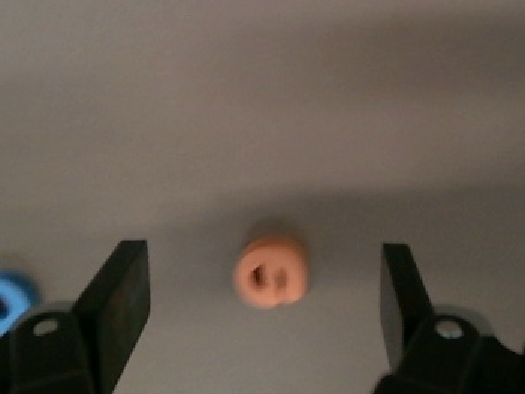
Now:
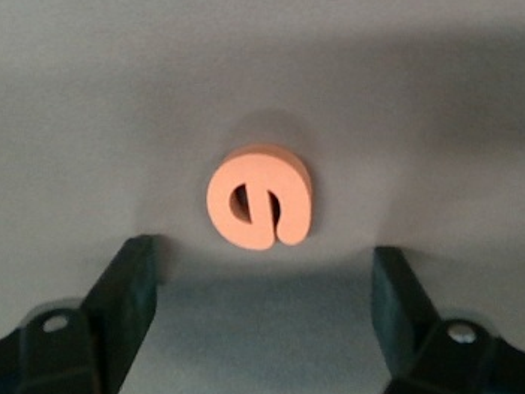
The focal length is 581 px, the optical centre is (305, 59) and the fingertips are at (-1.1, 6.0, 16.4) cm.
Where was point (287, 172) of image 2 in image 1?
[289, 254]
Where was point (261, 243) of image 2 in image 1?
[273, 304]
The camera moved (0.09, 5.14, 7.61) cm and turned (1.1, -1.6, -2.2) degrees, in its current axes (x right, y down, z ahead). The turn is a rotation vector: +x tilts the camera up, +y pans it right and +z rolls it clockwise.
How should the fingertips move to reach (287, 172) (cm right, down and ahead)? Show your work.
In image 1: (289, 254)
Lens distortion: small
Corrected for the turn = (289, 254) rotated by (-1.1, 1.6, 2.2) degrees = (297, 266)
Parallax in y = 266 - 172 = 94 px
Pixels from centre = 266 - 59 = 207 px
Depth = (focal length × move down - pixels from centre × move ahead) / parallax = (581 × 5.14 - 207 × 7.61) / 94 = (2986.34 - 1575.27) / 94 = 1411.07 / 94 = 15.0 cm
Right of the camera = (x - centre x) × depth / focal length = (287 - 305) × 15.0 / 581 = -0.5 cm
Down from the camera = (y - centre y) × depth / focal length = (172 - 59) × 15.0 / 581 = 2.9 cm
From the fingertips = (right, down, depth) - fingertips = (-0.5, 2.9, 15.0) - (-1.1, 6.0, 16.4) = (0.6, -3.1, -1.4) cm
Between the fingers? no
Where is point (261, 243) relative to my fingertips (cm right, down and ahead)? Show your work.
In image 1: (273, 304)
Lens distortion: small
Corrected for the turn = (273, 304) rotated by (-1.1, 1.6, 2.2) degrees = (279, 316)
Parallax in y = 316 - 243 = 73 px
Pixels from centre = 316 - 59 = 257 px
Depth = (focal length × move down - pixels from centre × move ahead) / parallax = (581 × 5.14 - 257 × 7.61) / 73 = (2986.34 - 1955.77) / 73 = 1030.57 / 73 = 14.1 cm
Right of the camera = (x - centre x) × depth / focal length = (261 - 305) × 14.1 / 581 = -1.1 cm
Down from the camera = (y - centre y) × depth / focal length = (243 - 59) × 14.1 / 581 = 4.5 cm
From the fingertips = (right, down, depth) - fingertips = (-1.1, 4.5, 14.1) - (-1.1, 6.0, 16.4) = (0.0, -1.5, -2.3) cm
Between the fingers? maybe
